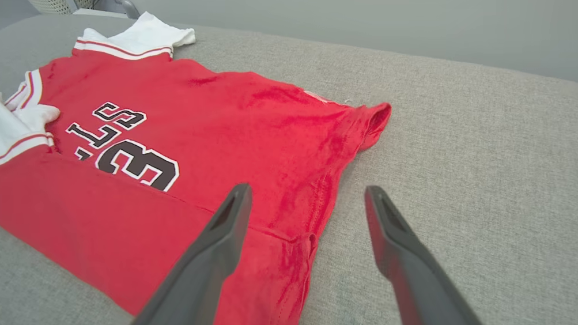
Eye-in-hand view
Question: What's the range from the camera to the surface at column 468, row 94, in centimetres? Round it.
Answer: 29

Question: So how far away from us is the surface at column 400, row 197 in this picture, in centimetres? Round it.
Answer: 22

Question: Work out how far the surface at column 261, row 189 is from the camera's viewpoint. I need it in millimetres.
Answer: 236

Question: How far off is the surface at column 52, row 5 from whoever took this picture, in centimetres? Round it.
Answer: 130

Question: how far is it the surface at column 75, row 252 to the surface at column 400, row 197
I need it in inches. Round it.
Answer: 10

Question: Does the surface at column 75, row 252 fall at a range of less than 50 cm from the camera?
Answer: Yep

